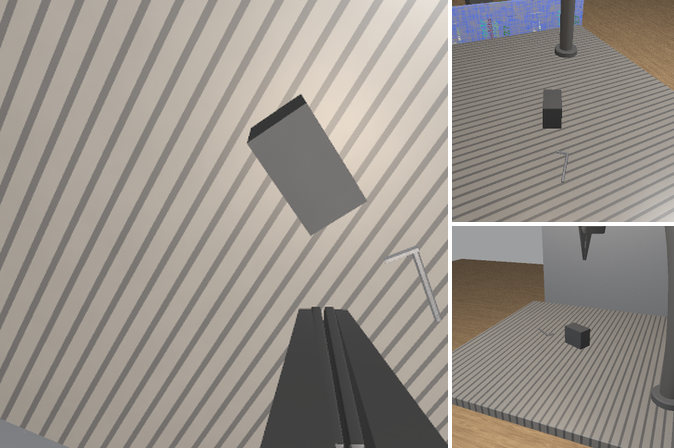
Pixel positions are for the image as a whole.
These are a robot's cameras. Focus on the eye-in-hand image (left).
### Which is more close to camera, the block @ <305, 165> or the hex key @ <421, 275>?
Going with the block.

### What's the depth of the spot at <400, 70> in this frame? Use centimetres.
I'd estimate 36.6 cm.

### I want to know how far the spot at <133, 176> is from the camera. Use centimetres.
It's roughly 41.8 cm from the lens.

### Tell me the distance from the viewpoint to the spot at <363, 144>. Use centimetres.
Somewhere near 38.9 cm.

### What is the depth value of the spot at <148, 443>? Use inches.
It's roughly 20.5 in from the lens.

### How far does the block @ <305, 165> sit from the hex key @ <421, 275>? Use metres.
~0.174 m

